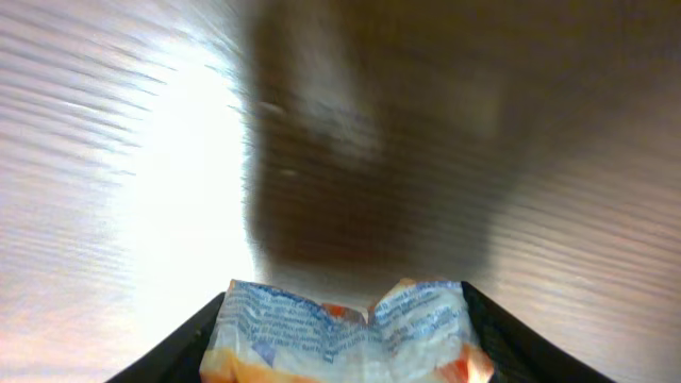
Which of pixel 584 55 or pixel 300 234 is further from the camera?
pixel 300 234

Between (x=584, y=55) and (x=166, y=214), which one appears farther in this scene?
(x=166, y=214)

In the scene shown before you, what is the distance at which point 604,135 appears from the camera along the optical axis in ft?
0.29

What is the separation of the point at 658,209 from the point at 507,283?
0.160 feet

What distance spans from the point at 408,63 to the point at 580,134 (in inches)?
1.96

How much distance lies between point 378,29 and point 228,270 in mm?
85

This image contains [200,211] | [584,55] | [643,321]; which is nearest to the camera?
[584,55]

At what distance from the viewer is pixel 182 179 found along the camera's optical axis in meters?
0.09

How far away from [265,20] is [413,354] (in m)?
0.08

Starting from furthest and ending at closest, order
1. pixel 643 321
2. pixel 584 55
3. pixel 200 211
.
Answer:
pixel 643 321 > pixel 200 211 > pixel 584 55

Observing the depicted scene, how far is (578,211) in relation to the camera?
0.335 feet

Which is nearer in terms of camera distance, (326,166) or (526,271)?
(326,166)

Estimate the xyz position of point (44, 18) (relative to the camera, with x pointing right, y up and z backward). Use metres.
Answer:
(-0.060, 0.035, -0.070)

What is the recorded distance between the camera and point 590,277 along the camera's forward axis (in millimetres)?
119

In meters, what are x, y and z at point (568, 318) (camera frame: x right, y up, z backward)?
(0.090, -0.050, -0.133)

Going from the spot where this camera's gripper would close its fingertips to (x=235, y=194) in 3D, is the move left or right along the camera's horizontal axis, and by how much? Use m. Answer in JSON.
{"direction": "left", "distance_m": 0.028}

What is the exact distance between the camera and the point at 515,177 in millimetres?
94

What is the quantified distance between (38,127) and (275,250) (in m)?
0.07

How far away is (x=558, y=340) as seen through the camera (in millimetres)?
141

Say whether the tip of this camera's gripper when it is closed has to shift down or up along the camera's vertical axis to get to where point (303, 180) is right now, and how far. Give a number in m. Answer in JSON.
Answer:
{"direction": "up", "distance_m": 0.037}

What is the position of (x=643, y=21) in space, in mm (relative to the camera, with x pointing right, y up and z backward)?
(65, 36, -73)

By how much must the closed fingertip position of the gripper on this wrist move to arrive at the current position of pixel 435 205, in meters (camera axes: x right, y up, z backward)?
(0.028, 0.030, -0.005)

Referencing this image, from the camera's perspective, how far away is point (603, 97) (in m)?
0.08

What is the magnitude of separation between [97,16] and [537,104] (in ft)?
0.33

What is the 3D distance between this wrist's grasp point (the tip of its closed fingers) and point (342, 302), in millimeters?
29

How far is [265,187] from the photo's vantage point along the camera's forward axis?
9.5cm

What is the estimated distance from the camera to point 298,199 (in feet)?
0.32
